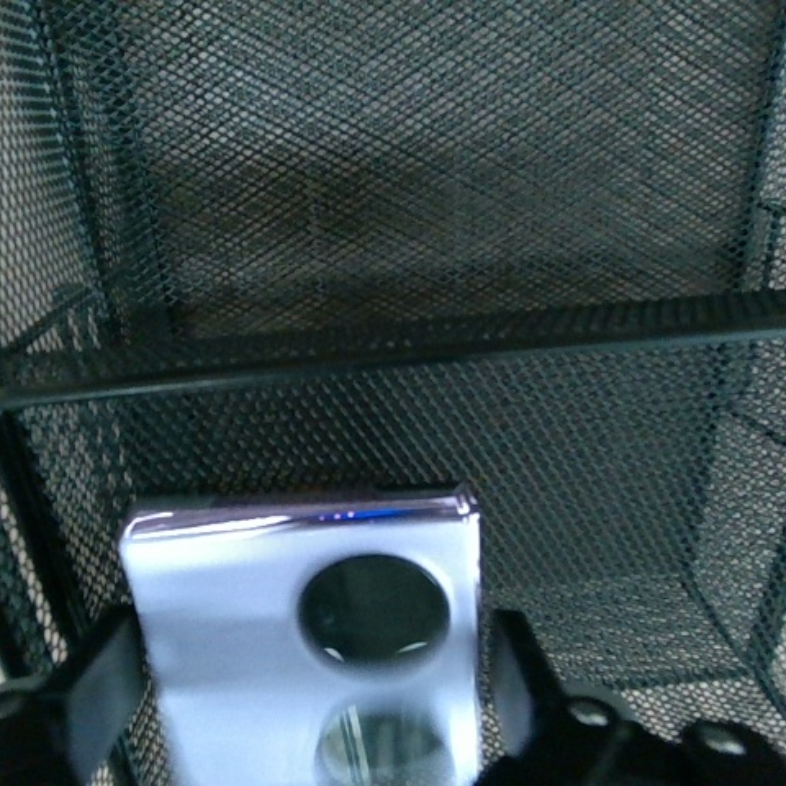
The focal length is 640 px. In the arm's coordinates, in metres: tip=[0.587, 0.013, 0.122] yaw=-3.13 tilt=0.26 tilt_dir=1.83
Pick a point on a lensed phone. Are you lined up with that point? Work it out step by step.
Lensed phone: pixel (303, 657)
Spot straight below the gripper: (322, 626)
Gap right in the picture ≈ -0.004 m
Gap up in the picture ≈ 0.013 m (measured parallel to the ground, though from here the point appears below the landing spot)
Picture right, in the arm's axes = (cos(yaw), sin(yaw)) = (cos(-3.13), sin(-3.13)) = (-1.000, -0.012)
Picture up, in the arm's axes = (-sin(yaw), cos(yaw)) = (0.012, -1.000)
Move = gap right × picture right + gap up × picture up = -0.004 × (-1.000, -0.012) + 0.013 × (0.012, -1.000) = (0.004, -0.013) m
Target = tip + move = (0.587, 0.013) + (0.004, -0.013) = (0.591, 0.000) m
Distance to move = √(0.004² + (-0.013)²) = 0.014 m
Lined up (within 0.02 m)? 0.014 < 0.02, so yes
